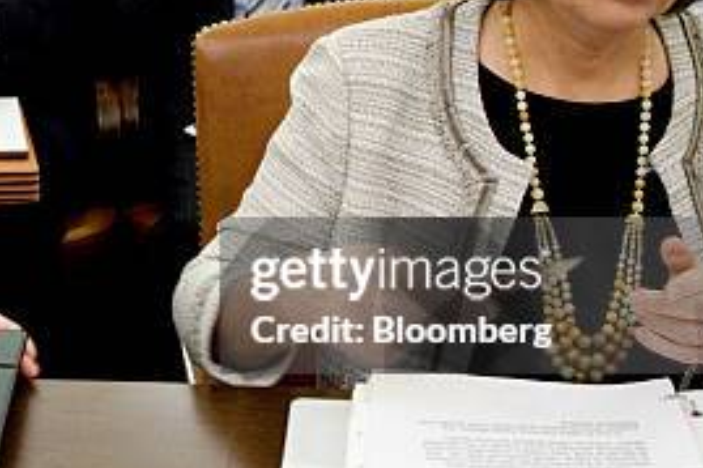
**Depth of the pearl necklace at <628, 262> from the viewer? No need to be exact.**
The pearl necklace at <628, 262> is at a depth of 202 cm.

